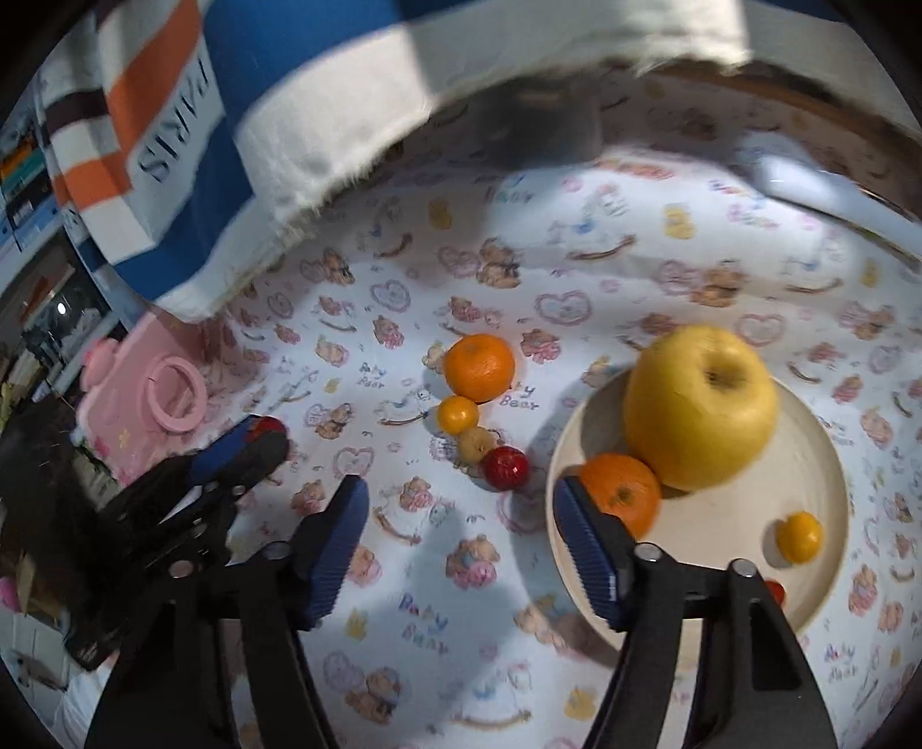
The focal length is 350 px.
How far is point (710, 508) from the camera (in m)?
0.155
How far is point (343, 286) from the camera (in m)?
0.273
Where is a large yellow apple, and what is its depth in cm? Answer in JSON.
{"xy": [699, 398], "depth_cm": 13.0}
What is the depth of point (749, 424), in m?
0.118
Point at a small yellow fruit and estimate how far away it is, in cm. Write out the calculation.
Position in the image: (456, 414)
Edge pixels: (438, 423), (476, 404)
Size in the image = √((476 - 438)² + (423 - 404)²) = 42 px
True size ≈ 2.8 cm
Distance = focal length · true size / size in the image = 350 · 2.8 / 42 = 23.3 cm
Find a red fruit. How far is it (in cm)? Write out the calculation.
Position in the image: (504, 466)
Edge pixels: (483, 475), (528, 461)
Size in the image = √((528 - 483)² + (475 - 461)²) = 47 px
True size ≈ 2.7 cm
Distance = focal length · true size / size in the image = 350 · 2.7 / 47 = 20.1 cm
